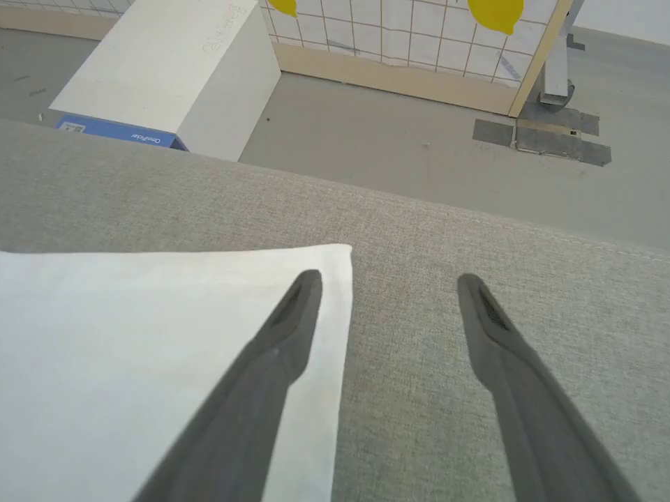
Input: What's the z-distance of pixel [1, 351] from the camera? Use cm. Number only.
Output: 14.9
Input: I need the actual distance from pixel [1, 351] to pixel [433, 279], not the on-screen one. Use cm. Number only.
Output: 18.2
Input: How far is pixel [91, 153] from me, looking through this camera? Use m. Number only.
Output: 0.210
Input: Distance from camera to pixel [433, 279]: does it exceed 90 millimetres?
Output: Yes
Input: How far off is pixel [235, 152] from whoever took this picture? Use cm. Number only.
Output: 63.7
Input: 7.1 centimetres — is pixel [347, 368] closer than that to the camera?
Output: No
